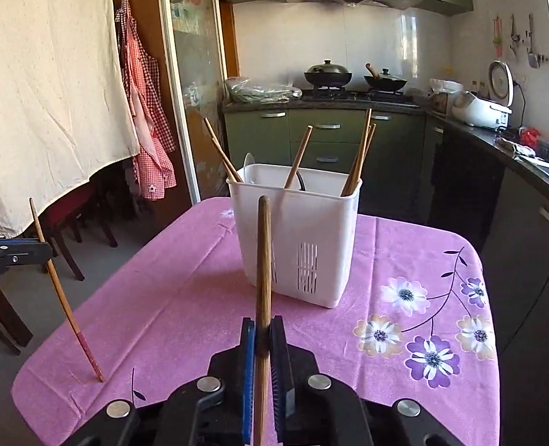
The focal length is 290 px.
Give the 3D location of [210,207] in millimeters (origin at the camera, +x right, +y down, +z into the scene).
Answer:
(-140, -36, 630)

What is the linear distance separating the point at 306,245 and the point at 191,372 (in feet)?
0.631

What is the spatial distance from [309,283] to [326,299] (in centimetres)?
3.1

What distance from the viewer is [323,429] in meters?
0.062

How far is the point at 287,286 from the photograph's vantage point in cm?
36.5

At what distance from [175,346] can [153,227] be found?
1.904 m

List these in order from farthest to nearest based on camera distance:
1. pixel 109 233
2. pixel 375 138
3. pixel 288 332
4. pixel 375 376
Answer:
pixel 109 233 > pixel 375 138 > pixel 288 332 > pixel 375 376

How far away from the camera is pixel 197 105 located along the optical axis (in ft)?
4.659

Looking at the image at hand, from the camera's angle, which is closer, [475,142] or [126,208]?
[475,142]

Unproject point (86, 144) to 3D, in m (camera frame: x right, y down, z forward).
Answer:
(-0.789, -0.364, 1.008)

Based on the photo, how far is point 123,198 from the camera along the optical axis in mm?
2161

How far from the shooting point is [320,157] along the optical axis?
1824 millimetres

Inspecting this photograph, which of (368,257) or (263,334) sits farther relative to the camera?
(368,257)

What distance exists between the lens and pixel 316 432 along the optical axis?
6.2 centimetres

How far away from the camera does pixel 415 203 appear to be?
1.864 meters

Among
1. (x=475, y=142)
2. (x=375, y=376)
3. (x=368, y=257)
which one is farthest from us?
(x=475, y=142)

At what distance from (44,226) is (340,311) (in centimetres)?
179.9

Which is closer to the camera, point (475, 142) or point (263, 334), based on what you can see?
point (263, 334)

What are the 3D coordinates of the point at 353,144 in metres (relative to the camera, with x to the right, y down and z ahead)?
(0.501, -0.505, 1.743)

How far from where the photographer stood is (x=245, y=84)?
172.0 centimetres

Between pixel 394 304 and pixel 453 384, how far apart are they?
0.138 meters

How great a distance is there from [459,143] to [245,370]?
57.09 inches

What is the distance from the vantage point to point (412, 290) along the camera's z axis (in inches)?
14.53
